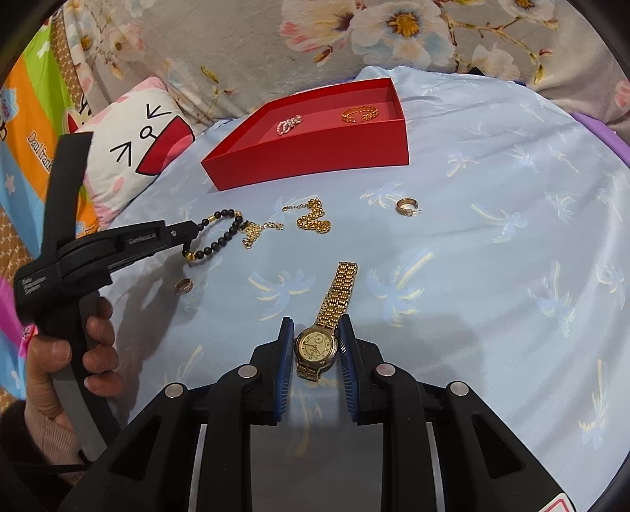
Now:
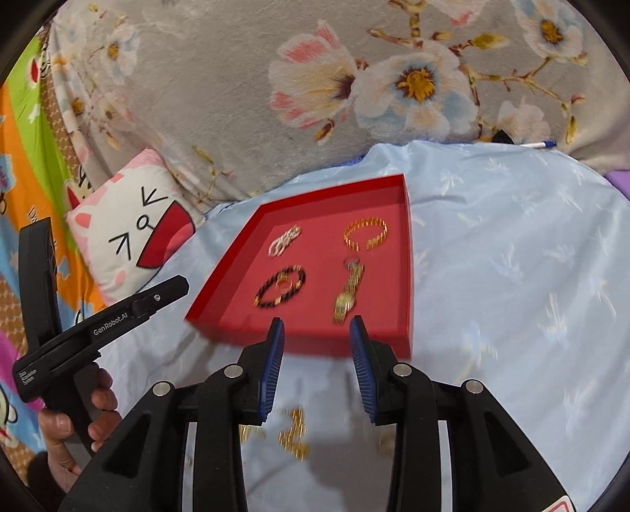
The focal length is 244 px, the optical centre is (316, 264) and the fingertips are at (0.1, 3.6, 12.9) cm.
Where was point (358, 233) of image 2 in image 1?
[354, 114]
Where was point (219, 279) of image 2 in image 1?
[232, 143]
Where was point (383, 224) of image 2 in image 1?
[375, 108]
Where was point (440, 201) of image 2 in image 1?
[421, 100]
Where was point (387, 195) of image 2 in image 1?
[377, 93]
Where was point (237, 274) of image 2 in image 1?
[249, 143]
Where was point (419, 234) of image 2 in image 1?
[405, 113]
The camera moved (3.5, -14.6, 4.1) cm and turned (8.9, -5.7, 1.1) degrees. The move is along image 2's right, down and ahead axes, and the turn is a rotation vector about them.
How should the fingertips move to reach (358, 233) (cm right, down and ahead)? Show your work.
Same point in image 1: (354, 114)
Lens distortion: too large to triangulate
Estimated depth ≈ 32.4 cm
Right of the camera ≈ 5.6 cm
Down from the camera ≈ -4.3 cm
Offset = (right, down, depth) - fingertips = (5.6, -4.3, 32.4) - (0.1, 3.6, 12.9) = (5.5, -7.9, 19.5) cm
Between the fingers? no
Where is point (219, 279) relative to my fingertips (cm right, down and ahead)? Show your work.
Same point in image 1: (232, 143)
Lens distortion: too large to triangulate
Estimated depth ≈ 31.0 cm
Right of the camera ≈ -13.0 cm
Down from the camera ≈ 1.9 cm
Offset = (right, down, depth) - fingertips = (-13.0, 1.9, 31.0) - (0.1, 3.6, 12.9) = (-13.1, -1.7, 18.1) cm
Between the fingers? no
